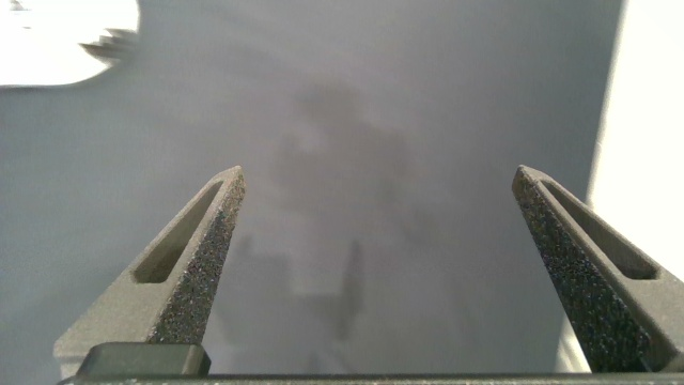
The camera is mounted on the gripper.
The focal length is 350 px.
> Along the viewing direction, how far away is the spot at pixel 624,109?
Roughly 17.8 in
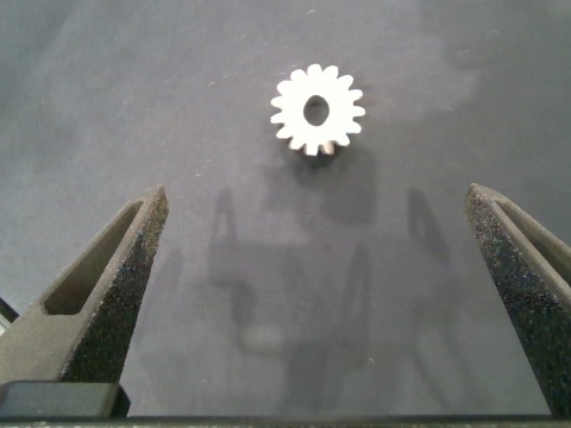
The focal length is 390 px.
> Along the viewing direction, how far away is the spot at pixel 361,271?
Roughly 8.5 in
